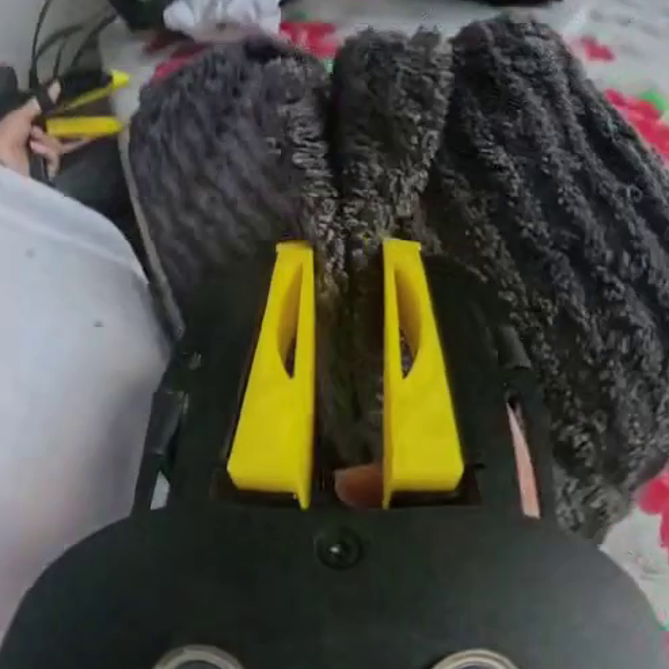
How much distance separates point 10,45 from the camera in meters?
0.71

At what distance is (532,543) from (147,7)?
1.05 metres

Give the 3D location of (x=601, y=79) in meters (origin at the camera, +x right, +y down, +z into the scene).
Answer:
(0.443, -0.385, 0.434)

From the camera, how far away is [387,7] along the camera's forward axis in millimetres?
593

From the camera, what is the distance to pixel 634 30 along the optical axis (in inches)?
18.37

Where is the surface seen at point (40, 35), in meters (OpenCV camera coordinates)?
(-0.974, -0.906, 0.747)

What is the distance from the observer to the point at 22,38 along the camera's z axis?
71.8 centimetres

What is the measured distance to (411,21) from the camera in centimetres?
56.1

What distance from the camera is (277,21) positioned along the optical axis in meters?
0.61

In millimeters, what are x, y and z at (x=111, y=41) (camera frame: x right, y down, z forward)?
(-678, -838, 791)

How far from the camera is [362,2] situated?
61.7 cm

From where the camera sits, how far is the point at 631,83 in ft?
1.38

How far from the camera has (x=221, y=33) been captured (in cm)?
62.0
